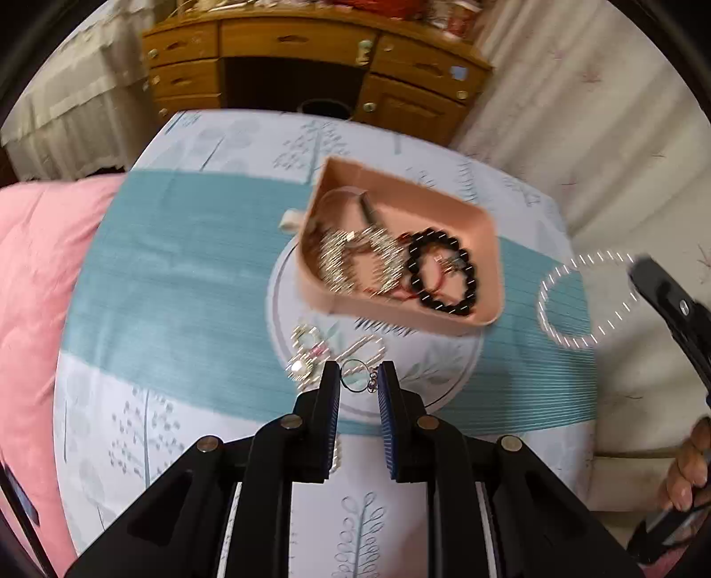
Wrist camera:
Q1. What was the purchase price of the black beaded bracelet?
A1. The purchase price of the bracelet cannot be determined from the photo.

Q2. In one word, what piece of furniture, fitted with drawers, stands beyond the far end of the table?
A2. Desk

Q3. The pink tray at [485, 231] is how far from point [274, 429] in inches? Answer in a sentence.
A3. It's about 10.3 in.

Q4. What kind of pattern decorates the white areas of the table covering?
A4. The white areas are decorated with a pattern of leafy plant sprigs.

